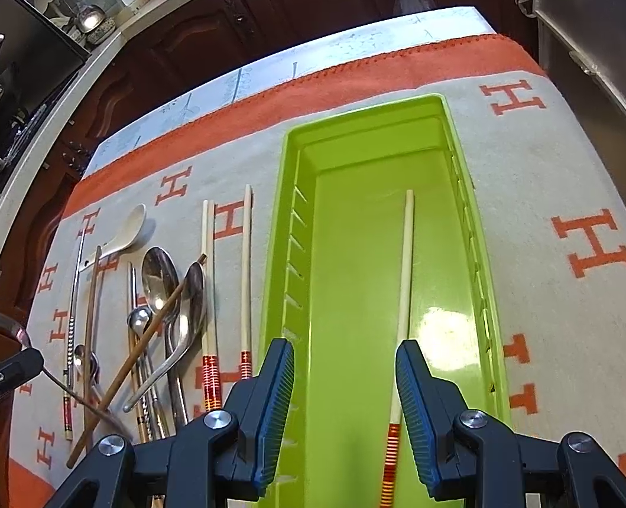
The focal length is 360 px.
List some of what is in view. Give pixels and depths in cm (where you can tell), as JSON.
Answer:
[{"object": "fork", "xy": [2, 321]}, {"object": "green tray", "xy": [303, 187], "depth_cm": 26.3}]

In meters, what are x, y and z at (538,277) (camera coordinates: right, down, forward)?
(0.133, 0.013, 0.184)

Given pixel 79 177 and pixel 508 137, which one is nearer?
pixel 508 137

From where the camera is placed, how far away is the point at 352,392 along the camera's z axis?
0.20m

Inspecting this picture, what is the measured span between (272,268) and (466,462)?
15.6cm

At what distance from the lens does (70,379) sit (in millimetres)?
305

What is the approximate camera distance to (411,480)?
0.16 metres

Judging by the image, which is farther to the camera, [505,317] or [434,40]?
[434,40]

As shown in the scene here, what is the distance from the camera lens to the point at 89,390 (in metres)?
0.28

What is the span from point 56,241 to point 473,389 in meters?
0.59

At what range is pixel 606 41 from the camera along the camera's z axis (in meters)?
0.42

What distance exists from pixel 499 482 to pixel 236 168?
0.34 meters

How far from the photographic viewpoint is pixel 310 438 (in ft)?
0.63

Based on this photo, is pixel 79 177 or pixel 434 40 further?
pixel 79 177

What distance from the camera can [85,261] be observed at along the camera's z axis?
367mm

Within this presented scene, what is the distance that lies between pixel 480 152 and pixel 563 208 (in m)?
0.08

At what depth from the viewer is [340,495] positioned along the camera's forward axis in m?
0.17

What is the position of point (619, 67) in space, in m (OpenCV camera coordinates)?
(0.540, -0.348, 0.407)
